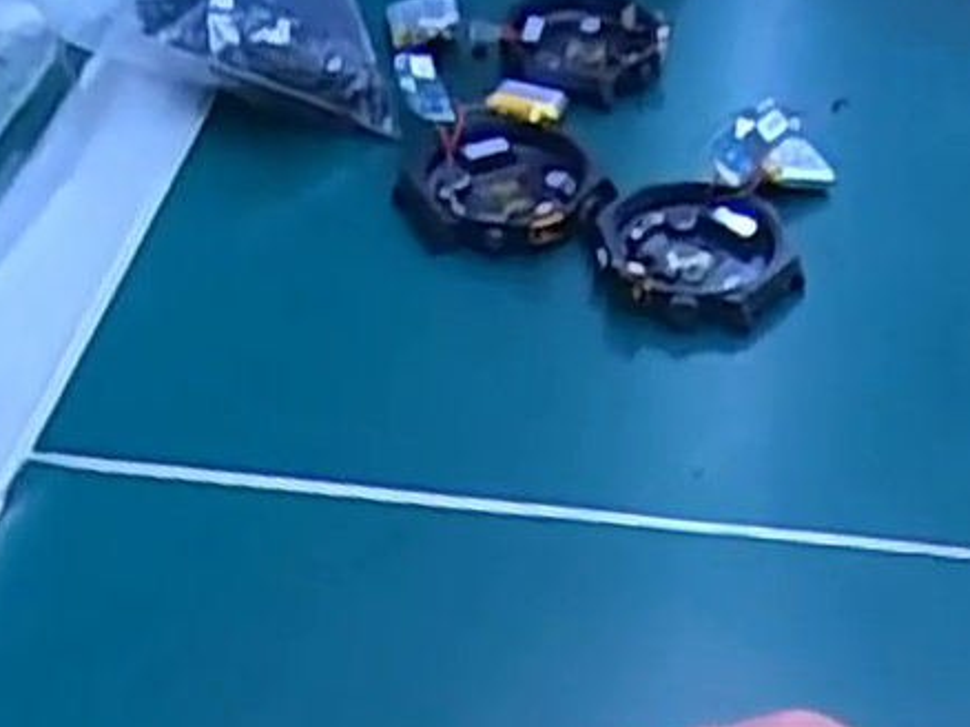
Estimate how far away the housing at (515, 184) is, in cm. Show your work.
Endpoints: (400, 170), (608, 196)
Actual size ≈ 5.7 cm
Apparent size = √((608 − 400)² + (196 − 170)²) = 210 px
Focal length ≈ 1560 px
Depth = focal length × actual size ÷ apparent size = 1560 × 5.7 ÷ 210 = 42.3 cm
